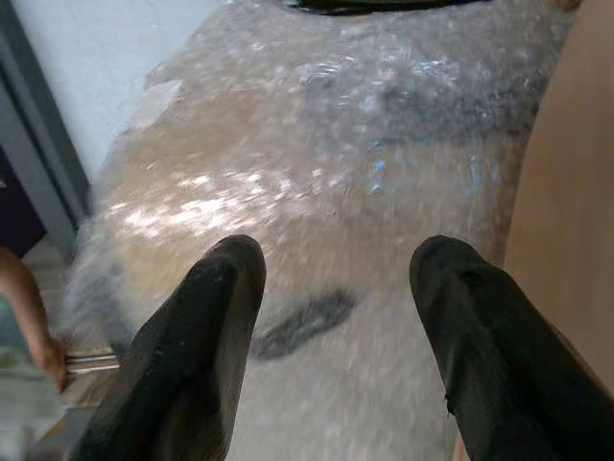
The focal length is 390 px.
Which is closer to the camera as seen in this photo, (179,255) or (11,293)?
(179,255)

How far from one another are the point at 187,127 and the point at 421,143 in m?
0.108

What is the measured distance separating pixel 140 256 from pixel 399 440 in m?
0.175

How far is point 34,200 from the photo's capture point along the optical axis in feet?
2.320

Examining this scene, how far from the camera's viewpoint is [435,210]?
6.53 inches

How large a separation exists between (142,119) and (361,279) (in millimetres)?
136

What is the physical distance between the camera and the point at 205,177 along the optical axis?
0.173 m

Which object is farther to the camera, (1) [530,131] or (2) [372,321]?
(2) [372,321]

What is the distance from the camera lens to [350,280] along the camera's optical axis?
0.182m

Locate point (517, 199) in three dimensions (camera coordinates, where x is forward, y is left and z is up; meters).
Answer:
(0.157, -0.084, 0.011)

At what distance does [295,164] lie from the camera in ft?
0.550

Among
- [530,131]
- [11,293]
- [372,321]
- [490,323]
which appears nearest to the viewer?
[490,323]

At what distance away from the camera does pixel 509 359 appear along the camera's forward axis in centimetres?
6.0

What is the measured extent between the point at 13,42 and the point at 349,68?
2.191ft

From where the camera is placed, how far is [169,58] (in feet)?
0.744

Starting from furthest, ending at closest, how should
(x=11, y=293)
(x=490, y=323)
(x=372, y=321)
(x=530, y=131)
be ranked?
(x=11, y=293), (x=372, y=321), (x=530, y=131), (x=490, y=323)

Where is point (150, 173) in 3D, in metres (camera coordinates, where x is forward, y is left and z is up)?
(0.182, 0.075, 0.025)

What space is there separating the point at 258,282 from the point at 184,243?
89 mm

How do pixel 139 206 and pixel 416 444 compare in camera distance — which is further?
pixel 416 444

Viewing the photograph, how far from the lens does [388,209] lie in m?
0.167

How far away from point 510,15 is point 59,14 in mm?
693

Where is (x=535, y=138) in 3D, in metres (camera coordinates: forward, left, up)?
(0.154, -0.089, 0.034)

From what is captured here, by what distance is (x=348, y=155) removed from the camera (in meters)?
0.165
